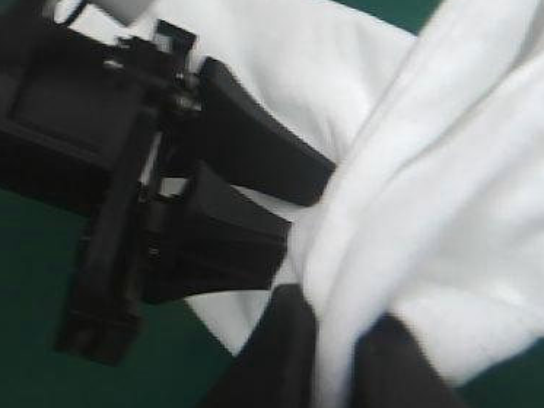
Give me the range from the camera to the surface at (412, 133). 0.115m
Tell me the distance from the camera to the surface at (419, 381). 0.089m
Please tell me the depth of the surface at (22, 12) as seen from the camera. 0.212m
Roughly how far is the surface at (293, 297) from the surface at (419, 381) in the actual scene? 0.029m
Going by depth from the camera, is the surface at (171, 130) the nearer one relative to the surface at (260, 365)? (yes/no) no
